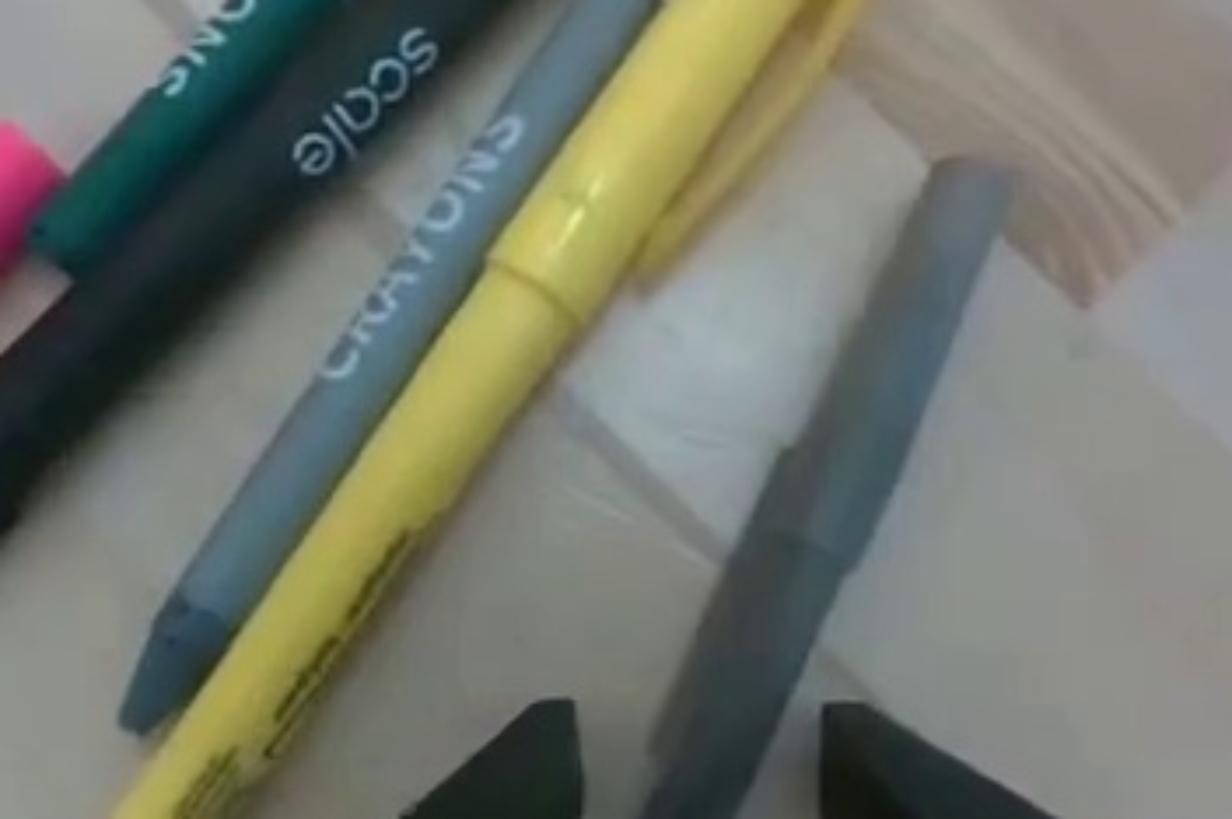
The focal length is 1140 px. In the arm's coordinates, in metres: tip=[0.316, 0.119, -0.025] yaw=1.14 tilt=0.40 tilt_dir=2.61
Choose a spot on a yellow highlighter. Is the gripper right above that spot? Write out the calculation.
Yellow highlighter: at (484, 379)
Where the gripper would land: (701, 750)
Error right in the picture ≈ -0.020 m
Error up in the picture ≈ 0.032 m
Picture right, in the arm's axes = (cos(yaw), sin(yaw)) = (cos(1.14), sin(1.14)) = (0.418, 0.909)
Picture up, in the arm's axes = (-sin(yaw), cos(yaw)) = (-0.909, 0.418)
Move = error right × picture right + error up × picture up = -0.020 × (0.418, 0.909) + 0.032 × (-0.909, 0.418) = (-0.037, -0.005) m
Target = tip + move = (0.316, 0.119) + (-0.037, -0.005) = (0.279, 0.114) m
Length of the move = √((-0.037)² + (-0.005)²) = 0.037 m
Lined up (within 0.02 m)? 0.037 ≥ 0.02, so no
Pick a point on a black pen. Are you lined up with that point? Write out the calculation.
Black pen: at (134, 341)
Where the gripper would land: (701, 750)
Error right in the picture ≈ -0.051 m
Error up in the picture ≈ 0.036 m
Picture right, in the arm's axes = (cos(yaw), sin(yaw)) = (cos(1.14), sin(1.14)) = (0.418, 0.909)
Picture up, in the arm's axes = (-sin(yaw), cos(yaw)) = (-0.909, 0.418)
Move = error right × picture right + error up × picture up = -0.051 × (0.418, 0.909) + 0.036 × (-0.909, 0.418) = (-0.054, -0.031) m
Target = tip + move = (0.316, 0.119) + (-0.054, -0.031) = (0.262, 0.088) m
Length of the move = √((-0.054)² + (-0.031)²) = 0.062 m
Lined up (within 0.02 m)? 0.062 ≥ 0.02, so no
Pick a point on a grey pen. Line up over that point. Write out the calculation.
Grey pen: at (813, 516)
Where the gripper would land: (701, 750)
Error right in the picture ≈ 0.009 m
Error up in the picture ≈ 0.022 m
Picture right, in the arm's axes = (cos(yaw), sin(yaw)) = (cos(1.14), sin(1.14)) = (0.418, 0.909)
Picture up, in the arm's axes = (-sin(yaw), cos(yaw)) = (-0.909, 0.418)
Move = error right × picture right + error up × picture up = 0.009 × (0.418, 0.909) + 0.022 × (-0.909, 0.418) = (-0.016, 0.017) m
Target = tip + move = (0.316, 0.119) + (-0.016, 0.017) = (0.300, 0.136) m
Length of the move = √((-0.016)² + 0.017²) = 0.023 m
Lined up before moving (within 0.02 m)? 0.023 ≥ 0.02, so no
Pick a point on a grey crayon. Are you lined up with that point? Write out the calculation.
Grey crayon: at (414, 341)
Where the gripper would land: (701, 750)
Error right in the picture ≈ -0.027 m
Error up in the picture ≈ 0.036 m
Picture right, in the arm's axes = (cos(yaw), sin(yaw)) = (cos(1.14), sin(1.14)) = (0.418, 0.909)
Picture up, in the arm's axes = (-sin(yaw), cos(yaw)) = (-0.909, 0.418)
Move = error right × picture right + error up × picture up = -0.027 × (0.418, 0.909) + 0.036 × (-0.909, 0.418) = (-0.044, -0.009) m
Target = tip + move = (0.316, 0.119) + (-0.044, -0.009) = (0.272, 0.110) m
Length of the move = √((-0.044)² + (-0.009)²) = 0.045 m
Lined up (within 0.02 m)? 0.045 ≥ 0.02, so no
